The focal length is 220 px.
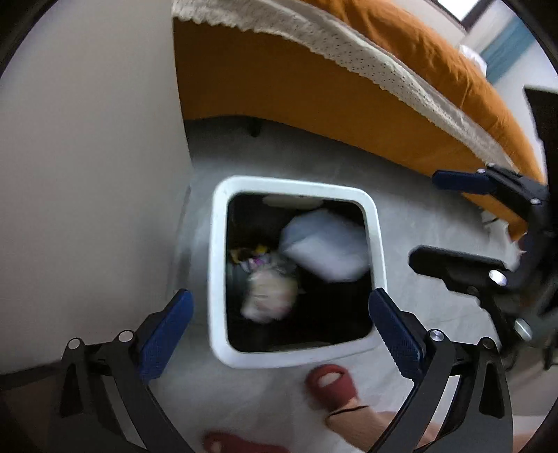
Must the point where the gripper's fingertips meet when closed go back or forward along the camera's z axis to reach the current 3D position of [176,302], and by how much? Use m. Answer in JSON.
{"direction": "back", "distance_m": 0.041}

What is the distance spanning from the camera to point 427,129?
36.7 centimetres

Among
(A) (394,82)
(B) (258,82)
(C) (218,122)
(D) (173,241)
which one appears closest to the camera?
(A) (394,82)

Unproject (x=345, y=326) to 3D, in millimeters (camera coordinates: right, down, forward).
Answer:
(98, 137, 286)

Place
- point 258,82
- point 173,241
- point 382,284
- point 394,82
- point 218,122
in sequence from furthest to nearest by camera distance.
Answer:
point 218,122 > point 173,241 > point 258,82 > point 394,82 > point 382,284

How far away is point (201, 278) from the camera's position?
0.475 m

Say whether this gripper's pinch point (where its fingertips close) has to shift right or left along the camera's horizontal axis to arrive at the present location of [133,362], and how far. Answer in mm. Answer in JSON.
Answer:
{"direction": "left", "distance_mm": 50}

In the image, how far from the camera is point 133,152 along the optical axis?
0.171 metres

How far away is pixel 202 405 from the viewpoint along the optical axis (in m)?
0.380

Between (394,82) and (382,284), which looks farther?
(394,82)

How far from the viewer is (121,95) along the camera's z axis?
0.377 feet

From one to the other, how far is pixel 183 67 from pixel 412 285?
2.790 feet

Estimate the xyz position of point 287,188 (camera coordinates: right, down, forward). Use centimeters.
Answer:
(0.9, -5.2, 23.8)

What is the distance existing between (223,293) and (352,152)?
669mm

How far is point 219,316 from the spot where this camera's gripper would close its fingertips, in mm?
93

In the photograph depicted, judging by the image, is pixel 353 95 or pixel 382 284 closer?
pixel 382 284

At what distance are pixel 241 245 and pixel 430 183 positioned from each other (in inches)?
33.38

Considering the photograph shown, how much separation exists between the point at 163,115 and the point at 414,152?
23.19 inches

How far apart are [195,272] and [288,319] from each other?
0.241 m

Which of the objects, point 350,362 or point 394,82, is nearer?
point 394,82

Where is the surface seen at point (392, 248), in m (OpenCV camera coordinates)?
(0.362, 0.047, 0.611)

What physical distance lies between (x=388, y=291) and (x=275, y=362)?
0.508 meters

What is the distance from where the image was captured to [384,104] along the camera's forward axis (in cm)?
34.1

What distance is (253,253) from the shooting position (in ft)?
1.501

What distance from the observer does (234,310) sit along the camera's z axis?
42.1 centimetres

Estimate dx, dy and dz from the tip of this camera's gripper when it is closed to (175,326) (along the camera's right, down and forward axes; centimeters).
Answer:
(-4.8, 0.9, -4.5)

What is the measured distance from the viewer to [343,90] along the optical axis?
0.334 m
